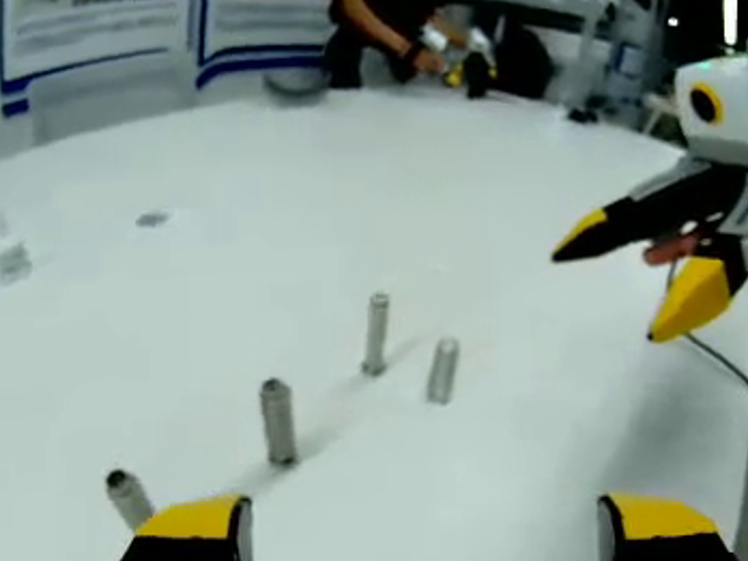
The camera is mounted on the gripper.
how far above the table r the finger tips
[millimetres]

100

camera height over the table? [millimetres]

210

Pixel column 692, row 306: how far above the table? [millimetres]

123

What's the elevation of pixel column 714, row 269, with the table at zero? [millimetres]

140

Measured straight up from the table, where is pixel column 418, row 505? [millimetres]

0

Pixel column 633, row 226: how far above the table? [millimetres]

117

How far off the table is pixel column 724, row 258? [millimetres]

145

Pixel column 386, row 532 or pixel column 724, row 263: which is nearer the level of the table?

pixel column 386, row 532

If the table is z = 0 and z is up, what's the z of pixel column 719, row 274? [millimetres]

139

